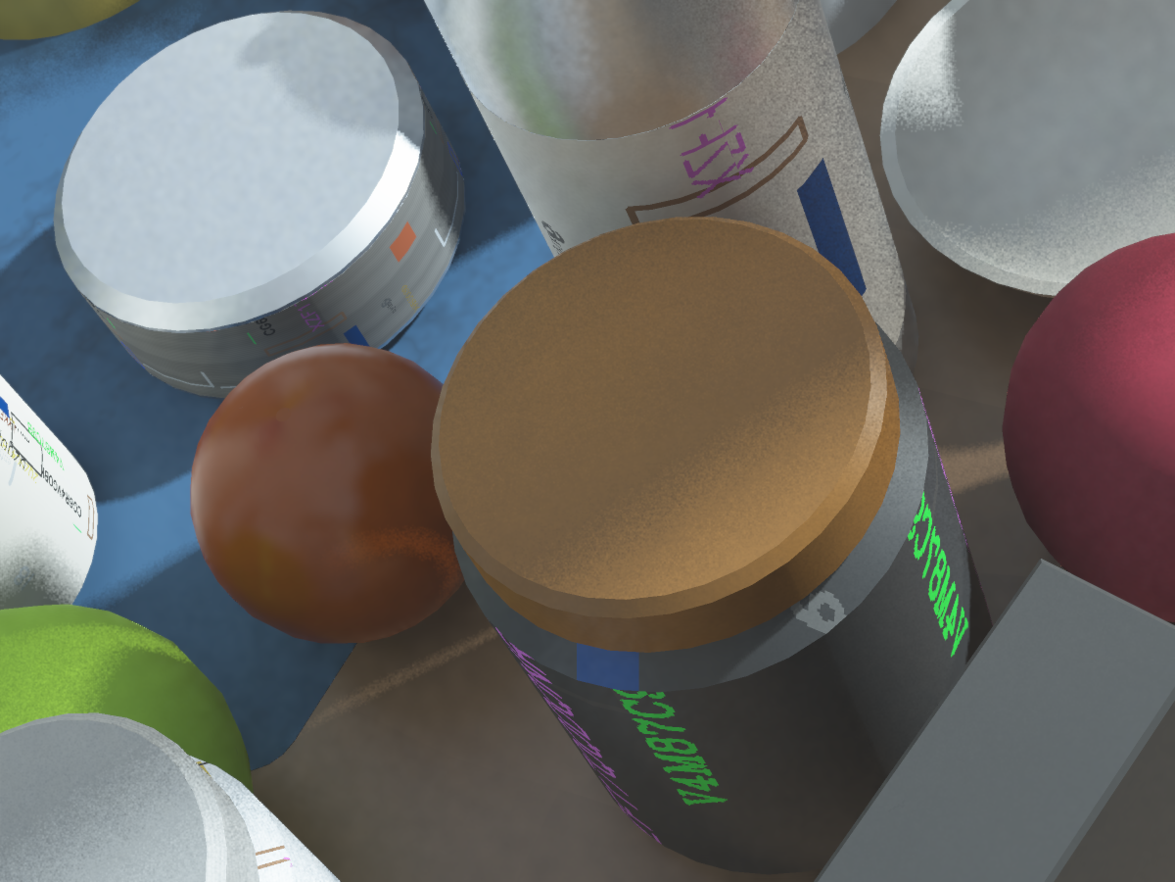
Please identify which of the jar near x=710, y=531 and the ball near x=326, y=495 is nearest the camera. Format: JSON

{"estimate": "jar"}

From this vantage point, how far off is the can near x=259, y=199? Give it in m. Format: JSON

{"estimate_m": 0.488}

Of the point at x=765, y=151 and the point at x=1113, y=242, which has the smaller depth? Format: JSON

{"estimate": "point at x=765, y=151"}

Hey, which is nearer the camera, the point at x=698, y=849 or the point at x=923, y=800? Format: JSON

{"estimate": "point at x=923, y=800"}

I want to know how far the jar near x=710, y=531 is from the ball near x=326, y=495. Give it in m. Format: JSON

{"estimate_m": 0.105}

So how far away from us is the point at x=559, y=194 in this picture? Give it in m. Format: JSON

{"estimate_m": 0.390}

